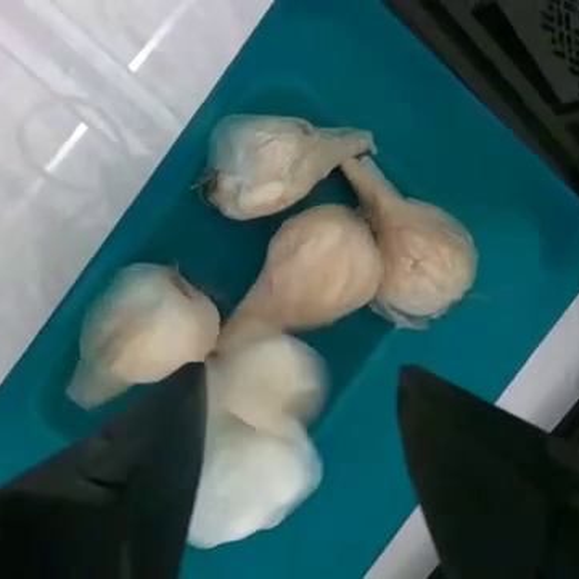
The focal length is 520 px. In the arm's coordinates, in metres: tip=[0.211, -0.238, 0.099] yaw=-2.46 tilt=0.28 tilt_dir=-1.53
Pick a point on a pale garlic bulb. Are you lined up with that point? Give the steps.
Pale garlic bulb: at (317, 280)
Where the gripper would land: (253, 320)
Gap right in the picture ≈ 0.018 m
Gap up in the picture ≈ 0.015 m
Picture right, in the arm's axes = (cos(yaw), sin(yaw)) = (cos(-2.46), sin(-2.46)) = (-0.777, -0.630)
Picture up, in the arm's axes = (-sin(yaw), cos(yaw)) = (0.630, -0.777)
Move = gap right * picture right + gap up * picture up = 0.018 * (-0.777, -0.630) + 0.015 * (0.630, -0.777) = (-0.005, -0.023) m
Target = tip + move = (0.211, -0.238) + (-0.005, -0.023) = (0.206, -0.261) m
Length of the move = sqrt((-0.005)^2 + (-0.023)^2) = 0.024 m
Lined up (within 0.02 m)? 0.024 >= 0.02, so no
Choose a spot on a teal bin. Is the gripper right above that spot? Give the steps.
Teal bin: at (332, 66)
Where the gripper would land: (253, 320)
Gap right in the picture ≈ 0.034 m
Gap up in the picture ≈ 0.091 m
Picture right, in the arm's axes = (cos(yaw), sin(yaw)) = (cos(-2.46), sin(-2.46)) = (-0.777, -0.630)
Picture up, in the arm's axes = (-sin(yaw), cos(yaw)) = (0.630, -0.777)
Move = gap right * picture right + gap up * picture up = 0.034 * (-0.777, -0.630) + 0.091 * (0.630, -0.777) = (0.031, -0.092) m
Target = tip + move = (0.211, -0.238) + (0.031, -0.092) = (0.242, -0.330) m
Length of the move = sqrt(0.031^2 + (-0.092)^2) = 0.097 m
Lined up (within 0.02 m)? 0.097 >= 0.02, so no
